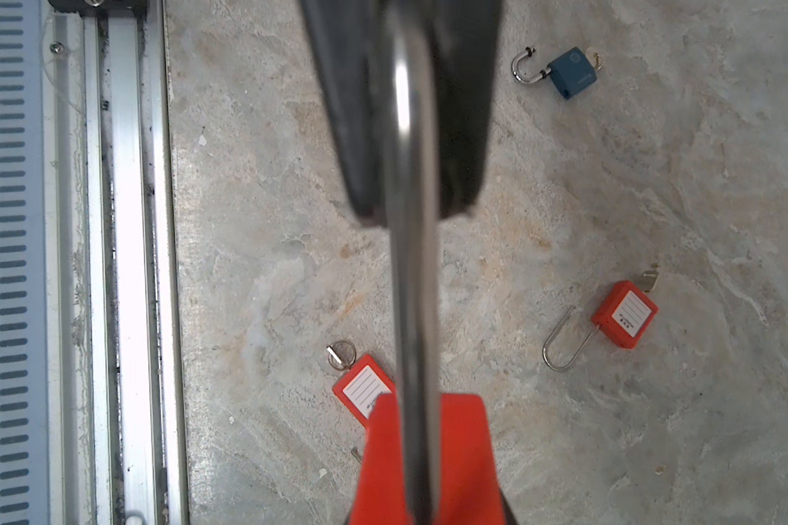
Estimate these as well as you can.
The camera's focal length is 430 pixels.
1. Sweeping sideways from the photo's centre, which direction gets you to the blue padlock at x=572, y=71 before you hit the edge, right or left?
right
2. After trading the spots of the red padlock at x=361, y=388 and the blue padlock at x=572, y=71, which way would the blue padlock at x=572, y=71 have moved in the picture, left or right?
left
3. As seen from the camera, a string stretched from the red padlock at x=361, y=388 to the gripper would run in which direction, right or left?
right
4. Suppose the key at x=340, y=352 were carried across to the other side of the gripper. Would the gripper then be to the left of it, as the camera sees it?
yes
